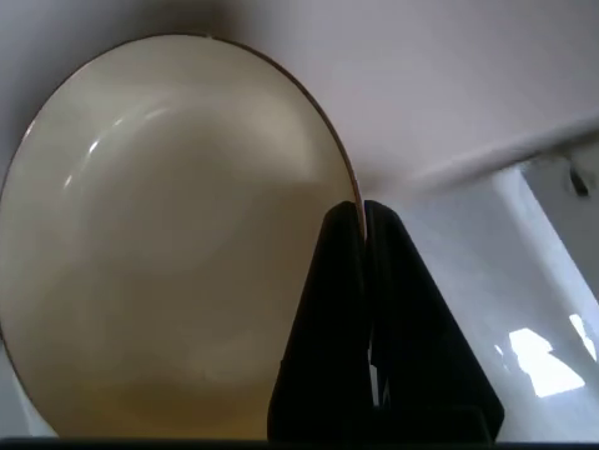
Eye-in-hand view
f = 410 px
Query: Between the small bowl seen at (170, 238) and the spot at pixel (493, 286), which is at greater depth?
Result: The spot at pixel (493, 286)
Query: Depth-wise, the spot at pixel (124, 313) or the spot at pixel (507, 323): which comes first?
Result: The spot at pixel (124, 313)
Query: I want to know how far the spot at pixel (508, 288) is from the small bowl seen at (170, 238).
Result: 48.5 centimetres
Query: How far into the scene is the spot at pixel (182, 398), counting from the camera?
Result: 16.5 centimetres
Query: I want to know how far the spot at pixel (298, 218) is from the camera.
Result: 16.1 centimetres
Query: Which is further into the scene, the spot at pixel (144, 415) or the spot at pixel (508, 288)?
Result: The spot at pixel (508, 288)
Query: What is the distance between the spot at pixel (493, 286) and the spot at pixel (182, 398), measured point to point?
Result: 47.5 centimetres
